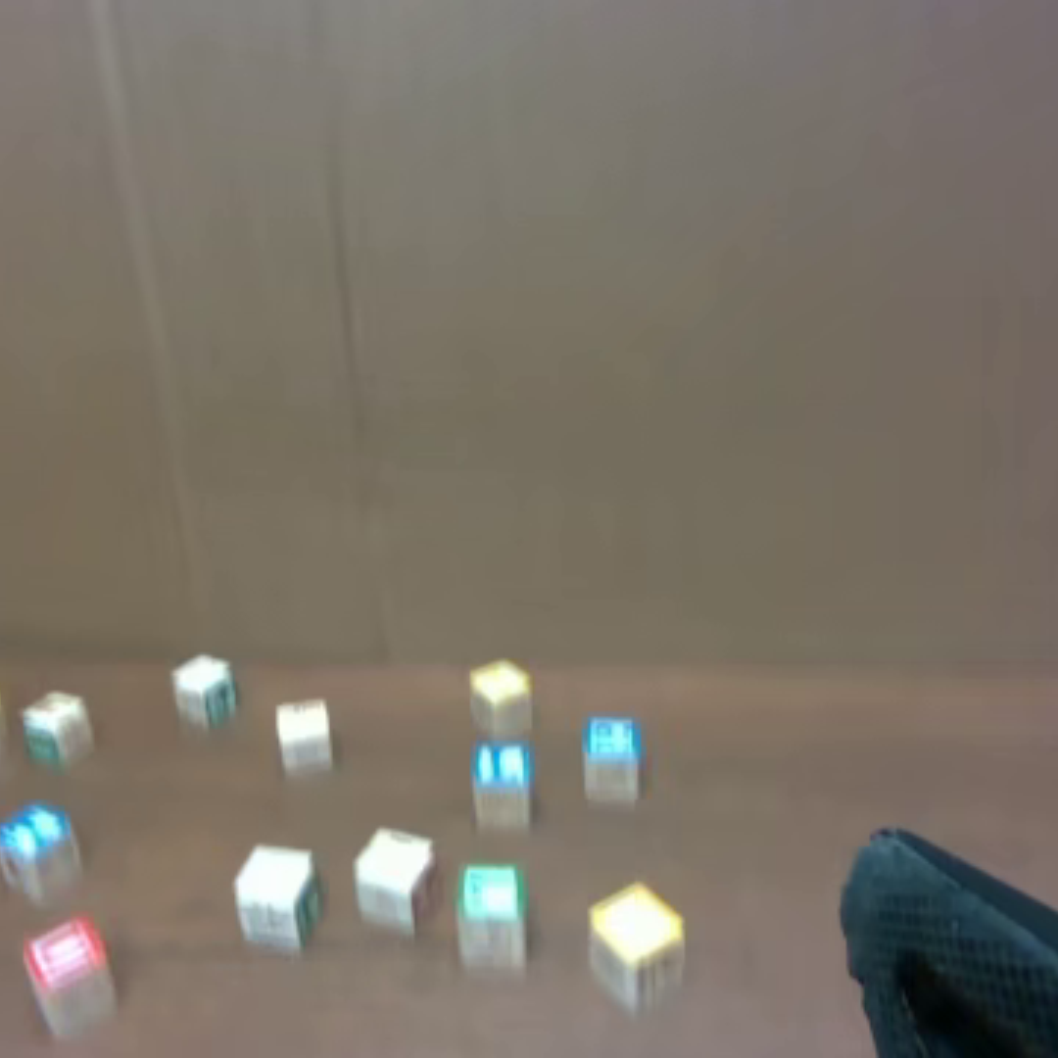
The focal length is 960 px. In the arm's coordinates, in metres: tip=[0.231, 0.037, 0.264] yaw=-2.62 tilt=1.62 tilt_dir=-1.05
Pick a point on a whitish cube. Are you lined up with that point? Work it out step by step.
Whitish cube: at (639, 941)
Going straight down, the gripper lands: below the image
Offset right in the image ≈ 0.077 m
Offset up in the image ≈ 0.231 m
Image right, in the arm's axes = (cos(yaw), sin(yaw)) = (cos(-2.62), sin(-2.62)) = (-0.867, -0.498)
Image up, in the arm's axes = (-sin(yaw), cos(yaw)) = (0.498, -0.867)
Move = offset right · image right + offset up · image up = 0.077 · (-0.867, -0.498) + 0.231 · (0.498, -0.867) = (0.048, -0.239) m
Target = tip + move = (0.231, 0.037) + (0.048, -0.239) = (0.279, -0.202) m
Distance to move = √(0.048² + (-0.239)²) = 0.244 m
Lined up (within 0.02 m)? 0.244 ≥ 0.02, so no
